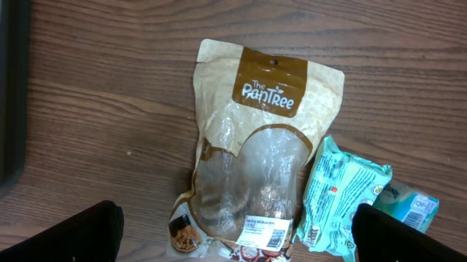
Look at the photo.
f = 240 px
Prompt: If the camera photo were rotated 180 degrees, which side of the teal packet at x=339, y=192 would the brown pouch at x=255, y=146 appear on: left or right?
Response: right

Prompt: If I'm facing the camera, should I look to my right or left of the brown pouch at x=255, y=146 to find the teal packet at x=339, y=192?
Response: left

